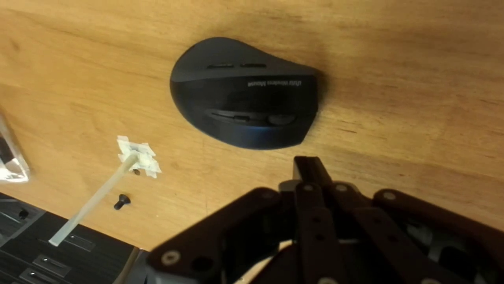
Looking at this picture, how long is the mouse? 9.6 cm or so.
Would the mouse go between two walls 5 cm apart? no
